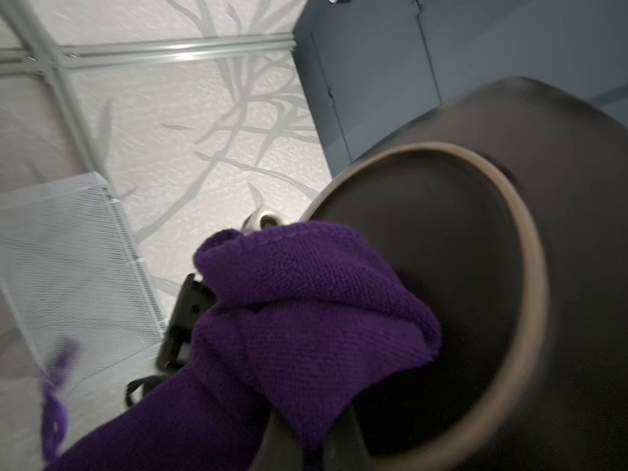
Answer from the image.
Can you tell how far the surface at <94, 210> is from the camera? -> 53.4 cm.
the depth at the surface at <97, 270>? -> 55.2 cm.
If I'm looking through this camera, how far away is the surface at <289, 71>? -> 78.2 cm.
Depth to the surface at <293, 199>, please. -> 77.3 cm.
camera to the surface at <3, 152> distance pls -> 50.1 cm.
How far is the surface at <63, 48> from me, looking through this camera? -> 51.8 cm.
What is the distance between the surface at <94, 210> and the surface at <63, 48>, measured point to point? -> 30.4 cm.
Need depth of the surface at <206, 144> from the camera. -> 67.0 cm.
